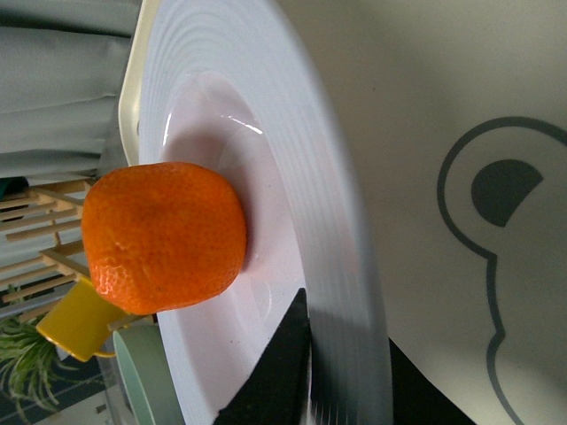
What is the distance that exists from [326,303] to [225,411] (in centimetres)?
2.8

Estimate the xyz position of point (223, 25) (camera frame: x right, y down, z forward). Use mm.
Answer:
(-16, -51, 92)

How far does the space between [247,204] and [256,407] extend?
4.37 inches

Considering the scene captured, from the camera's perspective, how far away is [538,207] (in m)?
0.080

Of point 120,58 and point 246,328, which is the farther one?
point 120,58

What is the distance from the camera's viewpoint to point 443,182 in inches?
3.85

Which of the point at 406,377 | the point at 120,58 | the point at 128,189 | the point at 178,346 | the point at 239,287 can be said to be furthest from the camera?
the point at 120,58

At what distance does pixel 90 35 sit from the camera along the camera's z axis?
0.282m

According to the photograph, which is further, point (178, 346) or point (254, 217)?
point (178, 346)

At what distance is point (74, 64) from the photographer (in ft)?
0.951

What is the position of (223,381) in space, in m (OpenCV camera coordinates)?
(-0.032, 0.088, 0.188)

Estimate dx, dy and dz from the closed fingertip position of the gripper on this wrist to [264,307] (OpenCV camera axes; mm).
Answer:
(-17, 21, 68)

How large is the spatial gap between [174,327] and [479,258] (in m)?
0.177

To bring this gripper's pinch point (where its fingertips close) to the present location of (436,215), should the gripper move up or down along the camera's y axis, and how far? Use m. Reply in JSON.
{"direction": "up", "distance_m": 0.023}

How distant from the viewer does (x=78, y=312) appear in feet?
1.256

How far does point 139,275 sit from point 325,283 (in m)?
0.089

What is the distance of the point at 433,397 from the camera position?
64mm

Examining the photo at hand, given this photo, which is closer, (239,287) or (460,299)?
(460,299)

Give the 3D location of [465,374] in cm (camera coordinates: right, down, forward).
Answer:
(5.3, 4.6, 10.2)

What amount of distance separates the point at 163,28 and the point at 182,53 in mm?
13

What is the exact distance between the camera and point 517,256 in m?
0.085

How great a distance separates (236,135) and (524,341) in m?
0.121

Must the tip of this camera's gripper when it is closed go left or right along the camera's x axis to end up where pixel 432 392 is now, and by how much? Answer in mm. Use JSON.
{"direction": "right", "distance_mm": 20}

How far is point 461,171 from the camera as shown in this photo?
0.305 feet

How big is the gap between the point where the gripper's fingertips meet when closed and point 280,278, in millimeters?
51

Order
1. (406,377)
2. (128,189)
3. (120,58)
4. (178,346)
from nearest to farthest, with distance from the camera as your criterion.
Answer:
(406,377), (128,189), (178,346), (120,58)

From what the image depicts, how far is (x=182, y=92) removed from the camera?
0.152 m
